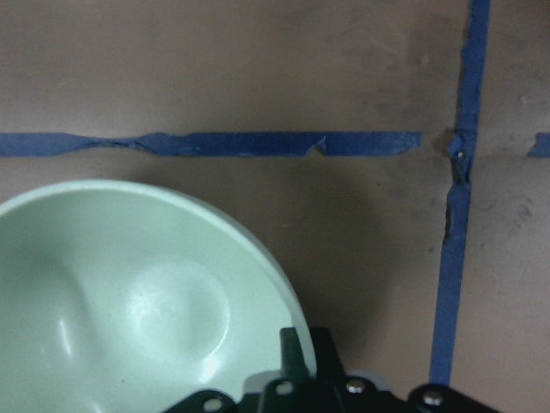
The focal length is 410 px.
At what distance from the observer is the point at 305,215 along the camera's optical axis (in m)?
0.173

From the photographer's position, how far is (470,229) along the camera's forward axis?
17.3cm

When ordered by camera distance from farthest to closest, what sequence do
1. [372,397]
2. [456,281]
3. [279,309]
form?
[456,281] → [279,309] → [372,397]

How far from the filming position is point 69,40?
160mm

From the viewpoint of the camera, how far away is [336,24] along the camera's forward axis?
156 mm

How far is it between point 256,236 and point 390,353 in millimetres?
82

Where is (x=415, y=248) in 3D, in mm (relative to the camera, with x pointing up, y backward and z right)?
(-18, -175, 60)

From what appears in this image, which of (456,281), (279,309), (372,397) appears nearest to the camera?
(372,397)

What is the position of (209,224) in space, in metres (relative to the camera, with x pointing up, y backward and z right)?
(-0.007, -0.154, -0.024)

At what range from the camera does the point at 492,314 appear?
0.181 m

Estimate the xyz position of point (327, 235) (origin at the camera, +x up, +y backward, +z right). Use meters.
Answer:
(-0.012, -0.175, 0.023)

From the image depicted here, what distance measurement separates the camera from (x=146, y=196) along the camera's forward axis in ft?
0.494

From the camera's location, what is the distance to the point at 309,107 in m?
0.163

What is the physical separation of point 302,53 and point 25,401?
0.176m

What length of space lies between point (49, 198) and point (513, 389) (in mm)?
213

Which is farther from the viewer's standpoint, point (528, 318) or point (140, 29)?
point (528, 318)

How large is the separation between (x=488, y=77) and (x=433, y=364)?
0.126 metres

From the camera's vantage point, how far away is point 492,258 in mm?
175

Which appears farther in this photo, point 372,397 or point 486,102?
point 486,102

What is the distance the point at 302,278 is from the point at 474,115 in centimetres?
9.7

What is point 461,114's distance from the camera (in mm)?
162

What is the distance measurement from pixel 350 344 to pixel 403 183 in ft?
0.251
